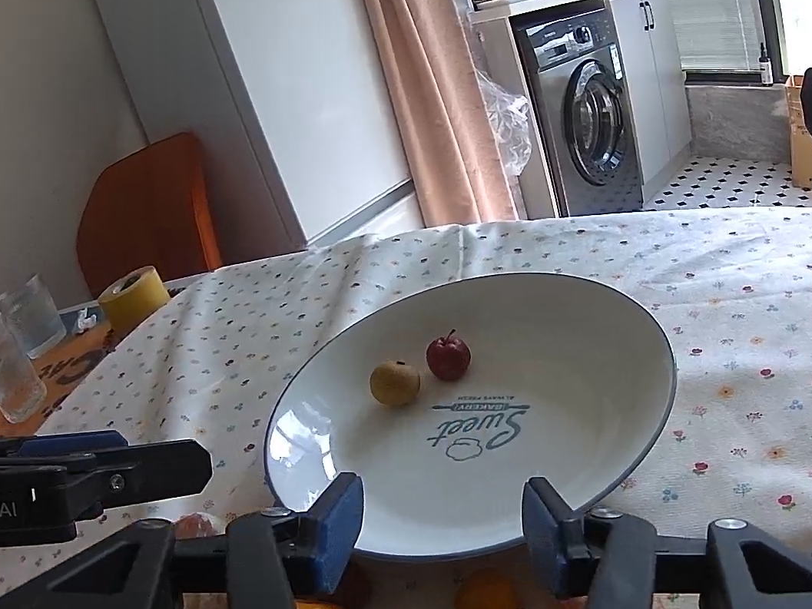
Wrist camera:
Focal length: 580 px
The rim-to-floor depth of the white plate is 3.3 cm.
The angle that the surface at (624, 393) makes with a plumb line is 51°.
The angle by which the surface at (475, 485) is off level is 1°.
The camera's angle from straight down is 63°.
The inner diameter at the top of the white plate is 19.6 cm.
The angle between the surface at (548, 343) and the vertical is 58°.
